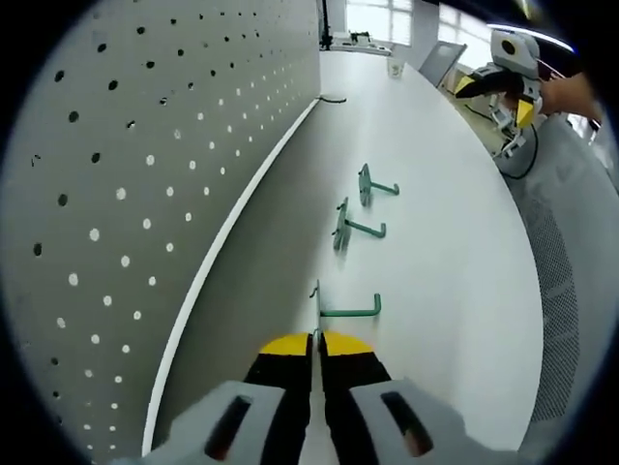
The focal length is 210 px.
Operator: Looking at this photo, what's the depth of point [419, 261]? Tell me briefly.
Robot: From the viewpoint of this photo, point [419, 261] is 0.153 m away.
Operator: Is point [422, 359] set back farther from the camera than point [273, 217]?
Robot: No.
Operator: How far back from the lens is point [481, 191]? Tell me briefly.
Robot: Measured from the camera, point [481, 191] is 0.198 m away.
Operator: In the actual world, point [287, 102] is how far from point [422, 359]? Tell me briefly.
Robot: The direct distance between point [287, 102] and point [422, 359] works out to 0.315 m.
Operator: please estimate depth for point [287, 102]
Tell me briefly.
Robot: Along the camera's viewing axis, point [287, 102] is 0.232 m out.
